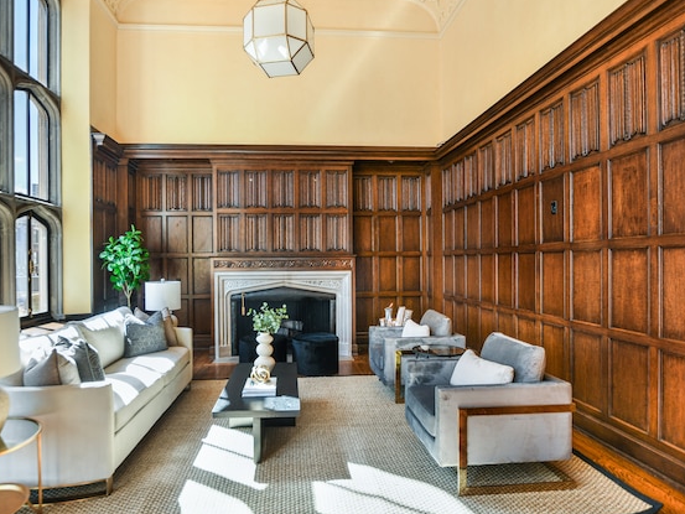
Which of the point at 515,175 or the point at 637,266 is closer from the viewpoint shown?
the point at 637,266

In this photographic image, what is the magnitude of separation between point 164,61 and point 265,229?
3090 mm

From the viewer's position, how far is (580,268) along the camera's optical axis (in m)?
3.62

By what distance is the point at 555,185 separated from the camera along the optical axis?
394cm

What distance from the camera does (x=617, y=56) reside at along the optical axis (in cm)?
321

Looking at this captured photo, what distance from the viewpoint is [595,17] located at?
354cm

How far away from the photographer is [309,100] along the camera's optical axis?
667 cm

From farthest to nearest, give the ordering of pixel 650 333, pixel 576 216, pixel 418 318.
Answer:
pixel 418 318 → pixel 576 216 → pixel 650 333

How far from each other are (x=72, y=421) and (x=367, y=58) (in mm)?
6369

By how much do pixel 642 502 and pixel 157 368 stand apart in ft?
12.4

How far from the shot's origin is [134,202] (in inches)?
257

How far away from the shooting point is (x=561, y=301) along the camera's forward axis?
3.88 metres

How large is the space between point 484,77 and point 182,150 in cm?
437

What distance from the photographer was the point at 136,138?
20.8 feet

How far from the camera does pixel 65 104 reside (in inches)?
200

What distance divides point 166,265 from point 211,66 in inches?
129

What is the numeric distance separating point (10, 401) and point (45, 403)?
0.60ft

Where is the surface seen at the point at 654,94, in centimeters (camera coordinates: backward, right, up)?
(-290, 211, 110)

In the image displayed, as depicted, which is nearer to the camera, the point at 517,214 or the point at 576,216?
the point at 576,216

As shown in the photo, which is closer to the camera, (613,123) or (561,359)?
(613,123)

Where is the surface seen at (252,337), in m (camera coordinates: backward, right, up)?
(-5.71, -1.26, -1.12)

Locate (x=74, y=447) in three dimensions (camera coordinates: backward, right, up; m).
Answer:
(-2.52, -1.67, -1.19)

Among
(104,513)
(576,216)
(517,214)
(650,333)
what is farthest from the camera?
(517,214)
